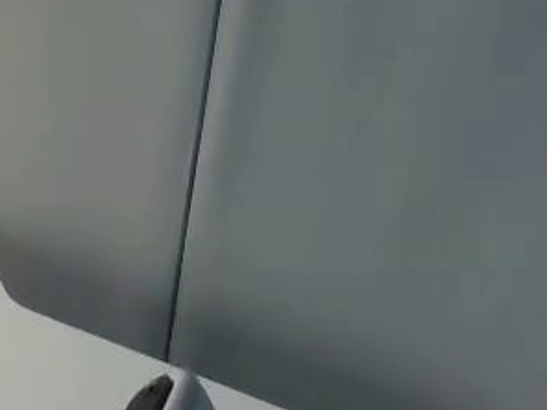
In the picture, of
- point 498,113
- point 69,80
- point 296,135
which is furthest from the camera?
point 69,80

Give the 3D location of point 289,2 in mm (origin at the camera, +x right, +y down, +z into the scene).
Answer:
(10, -132, 750)

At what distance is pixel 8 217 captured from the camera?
93.0 centimetres

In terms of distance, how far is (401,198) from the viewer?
2.553 ft

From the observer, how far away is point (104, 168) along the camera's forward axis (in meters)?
0.87

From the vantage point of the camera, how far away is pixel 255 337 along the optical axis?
34.54 inches

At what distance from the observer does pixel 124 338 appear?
0.93 metres

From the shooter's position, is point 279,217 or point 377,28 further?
point 279,217

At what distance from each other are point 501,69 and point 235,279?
0.870 feet

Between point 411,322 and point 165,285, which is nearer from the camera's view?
point 411,322

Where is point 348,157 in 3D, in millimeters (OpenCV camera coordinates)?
(51, -32, 781)

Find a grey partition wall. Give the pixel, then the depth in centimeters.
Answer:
(440,72), 73.0 centimeters

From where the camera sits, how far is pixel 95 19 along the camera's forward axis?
32.10 inches

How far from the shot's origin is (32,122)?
2.884 feet

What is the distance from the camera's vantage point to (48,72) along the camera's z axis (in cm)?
85.2

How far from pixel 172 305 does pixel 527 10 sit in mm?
366

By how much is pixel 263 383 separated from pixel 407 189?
21.8 centimetres

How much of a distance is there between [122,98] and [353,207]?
0.19 m
